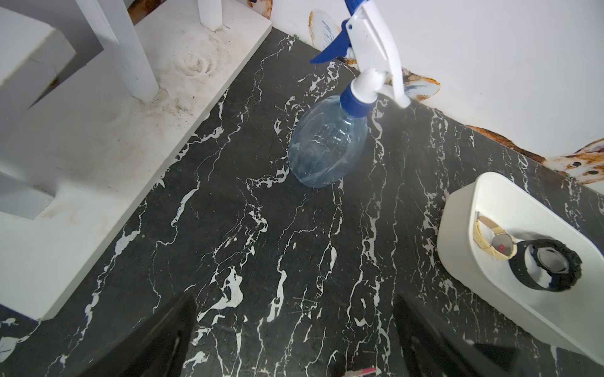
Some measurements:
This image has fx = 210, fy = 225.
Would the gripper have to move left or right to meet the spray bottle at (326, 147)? Right.
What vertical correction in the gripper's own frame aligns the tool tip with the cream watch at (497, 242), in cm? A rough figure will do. 14 centimeters down.
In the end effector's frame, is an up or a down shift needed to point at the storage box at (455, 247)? Down.
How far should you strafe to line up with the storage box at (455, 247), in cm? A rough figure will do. 21 centimeters right.
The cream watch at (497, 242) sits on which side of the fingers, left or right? Right.
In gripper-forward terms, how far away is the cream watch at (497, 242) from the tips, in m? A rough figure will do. Roughly 0.20 meters.
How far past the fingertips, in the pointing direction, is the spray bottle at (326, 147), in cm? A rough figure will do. Roughly 15 centimeters.
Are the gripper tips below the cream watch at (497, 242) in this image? Yes.
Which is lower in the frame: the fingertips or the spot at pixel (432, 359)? The spot at pixel (432, 359).
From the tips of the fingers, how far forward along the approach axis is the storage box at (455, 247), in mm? Roughly 151 millimeters.
